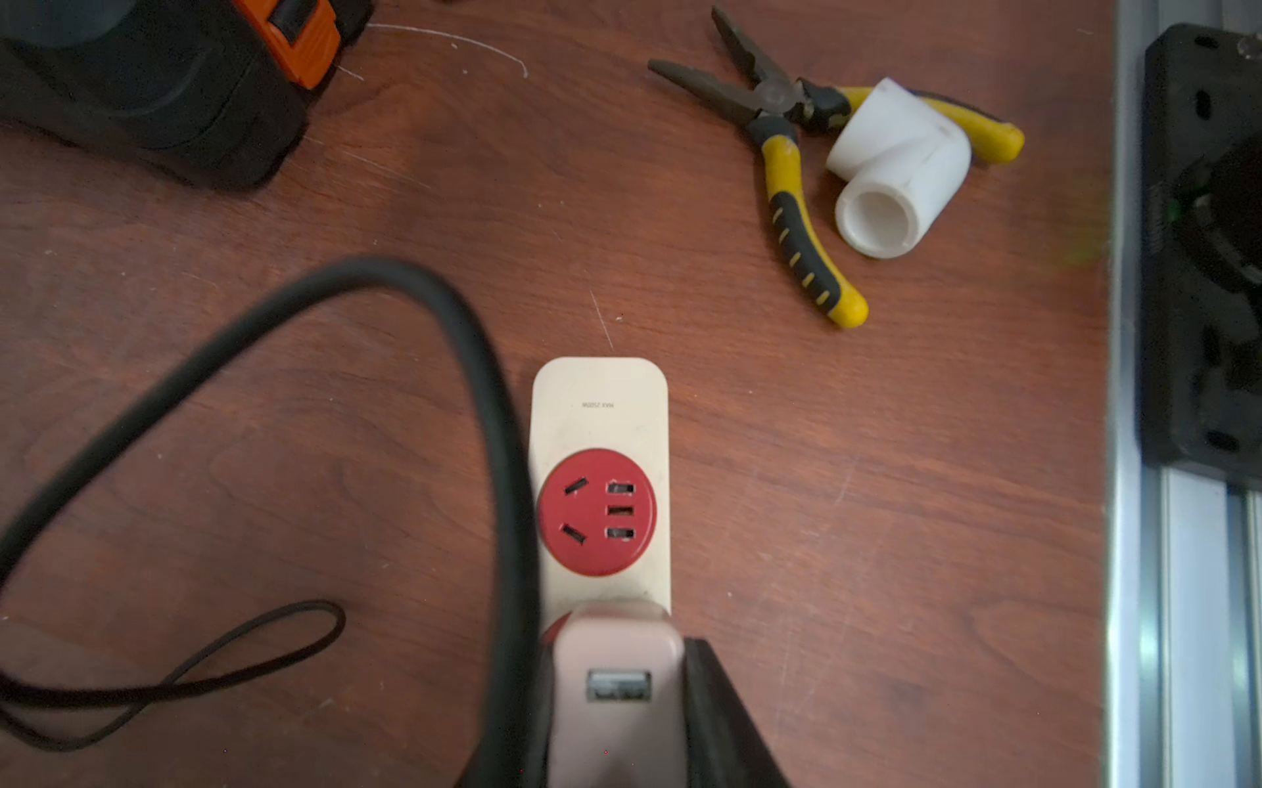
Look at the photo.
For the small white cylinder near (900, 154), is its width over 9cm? Nope.
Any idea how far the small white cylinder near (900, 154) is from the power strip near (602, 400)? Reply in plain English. The Euclidean distance from the small white cylinder near (900, 154) to the power strip near (602, 400) measures 12.8cm.
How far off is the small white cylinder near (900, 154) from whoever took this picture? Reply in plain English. The estimated depth of the small white cylinder near (900, 154) from the camera is 15.0cm.
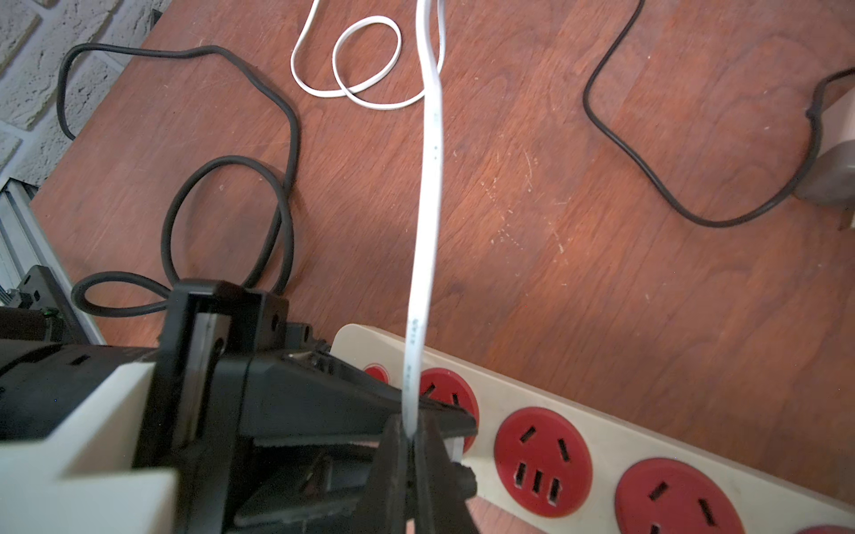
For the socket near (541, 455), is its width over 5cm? Nope.
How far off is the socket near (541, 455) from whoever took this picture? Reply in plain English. The estimated depth of the socket near (541, 455) from the camera is 11.8cm.
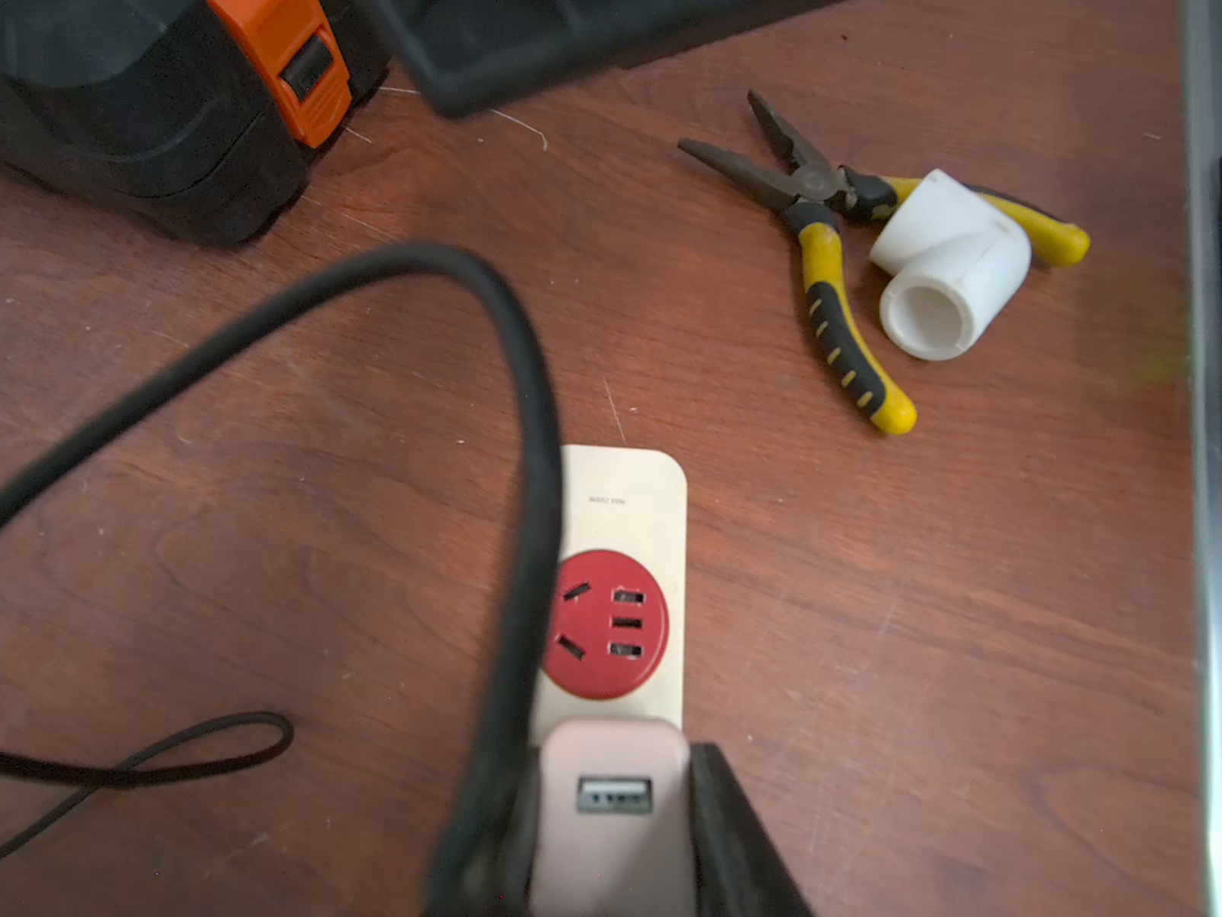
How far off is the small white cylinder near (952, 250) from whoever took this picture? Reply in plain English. The estimated depth of the small white cylinder near (952, 250) from the camera is 15.9cm.
